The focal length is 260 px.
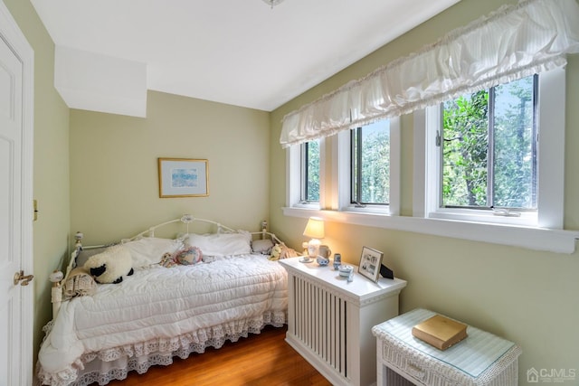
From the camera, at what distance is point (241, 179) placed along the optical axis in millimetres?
3490

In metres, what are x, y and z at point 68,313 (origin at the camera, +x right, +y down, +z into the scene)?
(-1.53, 0.83, 1.77)

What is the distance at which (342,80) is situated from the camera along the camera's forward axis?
7.79 ft

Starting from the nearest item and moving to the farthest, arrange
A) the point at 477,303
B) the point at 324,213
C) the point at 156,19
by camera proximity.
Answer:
the point at 477,303
the point at 156,19
the point at 324,213

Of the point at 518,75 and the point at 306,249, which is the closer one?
the point at 518,75

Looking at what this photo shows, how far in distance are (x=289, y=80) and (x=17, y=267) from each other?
98.6 inches

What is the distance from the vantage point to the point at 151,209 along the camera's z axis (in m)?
2.96

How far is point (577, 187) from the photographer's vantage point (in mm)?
1141

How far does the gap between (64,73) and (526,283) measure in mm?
3442

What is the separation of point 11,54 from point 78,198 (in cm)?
169

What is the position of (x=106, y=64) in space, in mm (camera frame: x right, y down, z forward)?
(-1597, -1120, 2229)

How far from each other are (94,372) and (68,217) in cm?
146

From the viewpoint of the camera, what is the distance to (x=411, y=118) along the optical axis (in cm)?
180

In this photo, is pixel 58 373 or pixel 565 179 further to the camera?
pixel 58 373

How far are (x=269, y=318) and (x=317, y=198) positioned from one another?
1.38m

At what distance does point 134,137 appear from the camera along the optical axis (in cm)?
288

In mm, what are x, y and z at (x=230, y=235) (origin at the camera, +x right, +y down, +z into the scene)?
(-742, 533, 3203)

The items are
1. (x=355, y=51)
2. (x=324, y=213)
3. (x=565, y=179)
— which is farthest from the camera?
(x=324, y=213)

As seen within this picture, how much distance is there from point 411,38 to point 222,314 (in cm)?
263

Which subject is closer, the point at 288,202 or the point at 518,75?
the point at 518,75

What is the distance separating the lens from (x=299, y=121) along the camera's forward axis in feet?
9.12

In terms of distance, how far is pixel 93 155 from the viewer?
8.79 feet

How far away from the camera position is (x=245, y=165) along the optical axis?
353 centimetres
